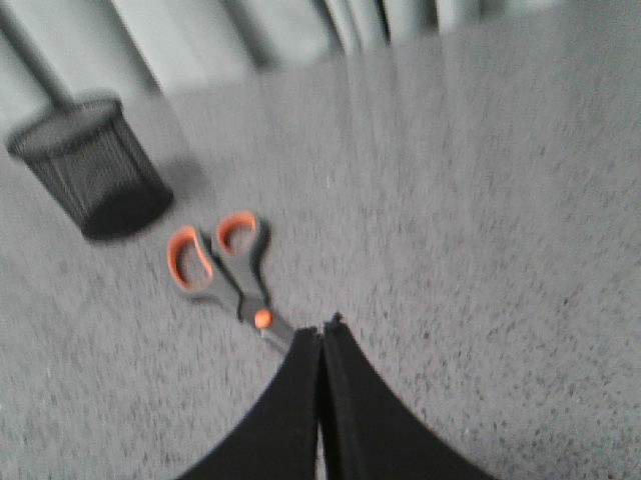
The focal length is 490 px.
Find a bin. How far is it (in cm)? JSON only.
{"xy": [91, 168], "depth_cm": 37.7}
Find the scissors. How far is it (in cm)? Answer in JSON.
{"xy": [224, 268], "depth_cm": 33.6}
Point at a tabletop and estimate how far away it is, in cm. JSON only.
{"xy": [480, 219], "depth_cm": 31.4}
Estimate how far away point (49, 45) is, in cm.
60.8
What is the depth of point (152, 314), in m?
0.330
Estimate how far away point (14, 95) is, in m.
0.657
